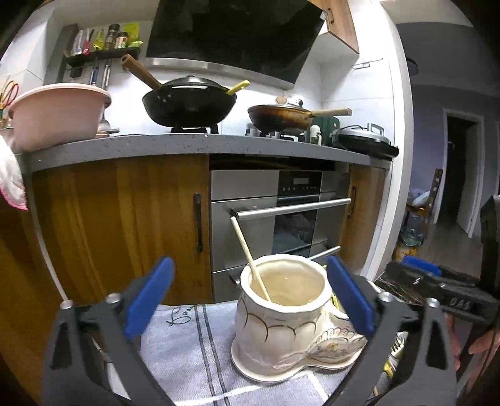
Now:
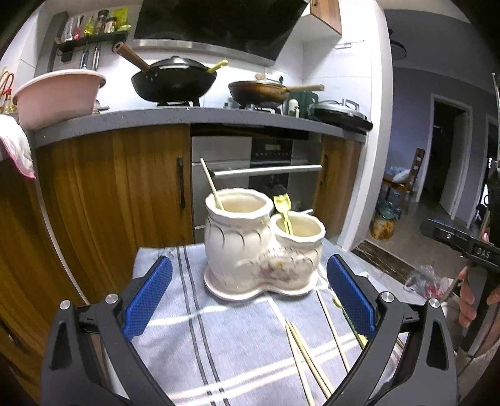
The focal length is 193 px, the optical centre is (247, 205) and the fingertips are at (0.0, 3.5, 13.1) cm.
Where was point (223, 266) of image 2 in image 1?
[263, 355]
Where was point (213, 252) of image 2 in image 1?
[249, 341]
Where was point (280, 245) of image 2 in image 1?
[334, 325]
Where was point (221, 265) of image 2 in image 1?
[259, 353]
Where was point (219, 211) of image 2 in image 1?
[263, 301]
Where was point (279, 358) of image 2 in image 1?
out of view
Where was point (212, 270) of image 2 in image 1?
[244, 350]
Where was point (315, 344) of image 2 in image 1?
out of view
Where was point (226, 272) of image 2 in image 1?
[265, 359]
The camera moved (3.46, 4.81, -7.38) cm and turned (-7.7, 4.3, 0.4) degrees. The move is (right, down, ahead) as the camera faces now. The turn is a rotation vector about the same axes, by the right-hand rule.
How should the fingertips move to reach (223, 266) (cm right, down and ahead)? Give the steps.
Same point in image 1: (263, 355)
Lens distortion: too large to triangulate
Depth by eye ~ 23.7 cm
Right of the camera ~ -3.1 cm
Down from the camera ~ 7.9 cm
From the fingertips = (right, down, depth) - fingertips = (-3.1, 7.9, 23.7) - (0.0, 3.5, 13.1) = (-3.1, 4.4, 10.6) cm
Between the fingers? no
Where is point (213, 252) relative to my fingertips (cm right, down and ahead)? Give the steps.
Same point in image 1: (249, 341)
Lens distortion: too large to triangulate
Depth by eye ~ 23.6 cm
Right of the camera ~ -4.4 cm
Down from the camera ~ 6.0 cm
From the fingertips = (right, down, depth) - fingertips = (-4.4, 6.0, 23.6) - (0.0, 3.5, 13.1) = (-4.4, 2.5, 10.5) cm
Between the fingers? no
